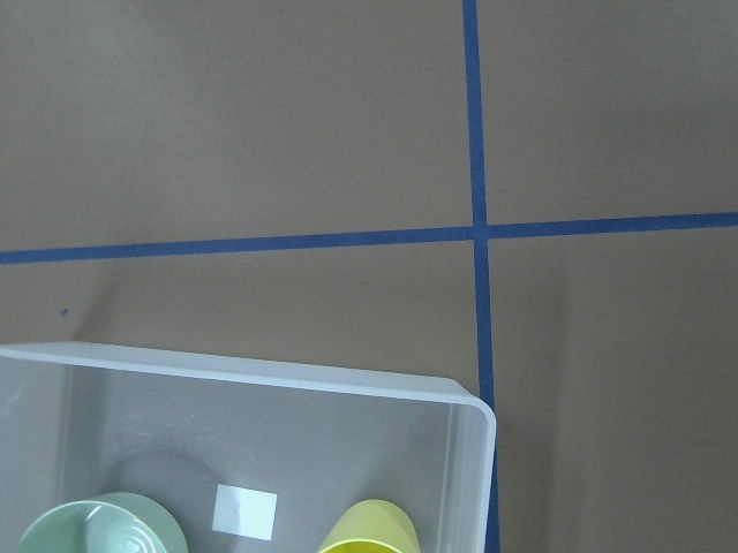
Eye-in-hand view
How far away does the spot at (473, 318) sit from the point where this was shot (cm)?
37.9
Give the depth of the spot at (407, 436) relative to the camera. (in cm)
38.2
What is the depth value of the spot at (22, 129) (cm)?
41.4
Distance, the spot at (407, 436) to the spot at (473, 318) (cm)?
9.6
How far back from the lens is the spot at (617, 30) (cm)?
37.1
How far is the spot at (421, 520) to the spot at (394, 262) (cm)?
18.4
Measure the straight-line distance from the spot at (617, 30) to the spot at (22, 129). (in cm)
44.7
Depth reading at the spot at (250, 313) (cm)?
39.5
